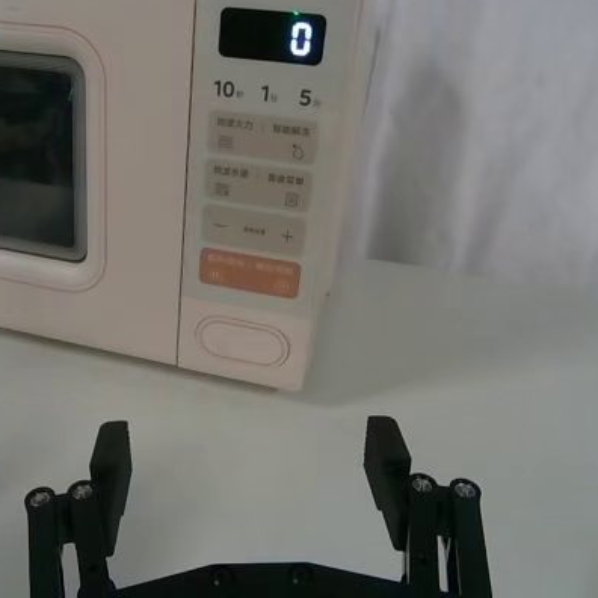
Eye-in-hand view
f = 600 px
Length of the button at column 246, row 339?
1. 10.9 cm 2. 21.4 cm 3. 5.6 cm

3. 5.6 cm

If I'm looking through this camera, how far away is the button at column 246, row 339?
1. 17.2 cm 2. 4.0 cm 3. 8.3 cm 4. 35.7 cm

4. 35.7 cm

